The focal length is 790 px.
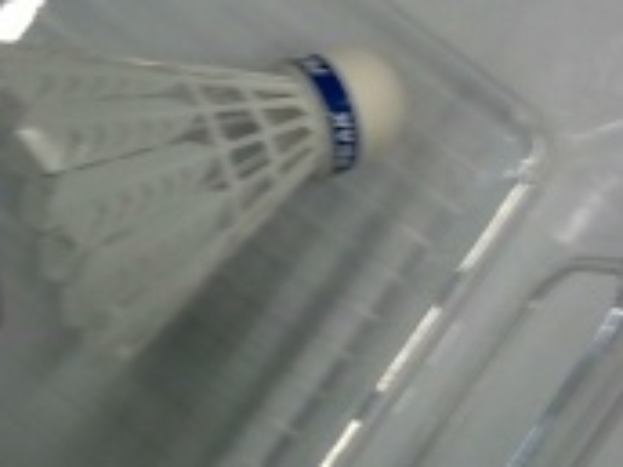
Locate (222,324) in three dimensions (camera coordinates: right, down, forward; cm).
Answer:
(-2.1, 2.0, 18.0)

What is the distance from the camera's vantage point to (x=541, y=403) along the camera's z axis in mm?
190

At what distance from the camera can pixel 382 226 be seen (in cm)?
18.5

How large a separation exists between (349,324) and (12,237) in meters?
0.08

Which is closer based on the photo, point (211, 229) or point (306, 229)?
point (211, 229)

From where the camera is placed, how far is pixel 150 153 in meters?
0.14

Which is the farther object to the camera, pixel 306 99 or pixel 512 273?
pixel 512 273

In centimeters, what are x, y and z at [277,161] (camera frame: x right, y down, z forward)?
(-0.7, -1.4, 14.6)

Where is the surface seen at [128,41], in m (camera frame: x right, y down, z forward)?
(-0.043, -0.045, 0.177)

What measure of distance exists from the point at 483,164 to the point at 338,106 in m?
0.05

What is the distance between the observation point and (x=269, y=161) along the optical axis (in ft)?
0.48

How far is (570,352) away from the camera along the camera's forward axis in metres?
0.19

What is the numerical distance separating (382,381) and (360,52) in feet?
0.25

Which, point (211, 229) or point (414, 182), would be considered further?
point (414, 182)

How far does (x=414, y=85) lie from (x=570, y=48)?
3.9 centimetres

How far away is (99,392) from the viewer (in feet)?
0.58

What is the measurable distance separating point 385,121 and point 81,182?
60mm

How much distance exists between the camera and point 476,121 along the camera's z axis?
18.8 cm

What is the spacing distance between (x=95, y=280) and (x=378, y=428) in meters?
0.08

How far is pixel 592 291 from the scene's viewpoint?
19.1 cm

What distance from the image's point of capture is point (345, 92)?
150mm
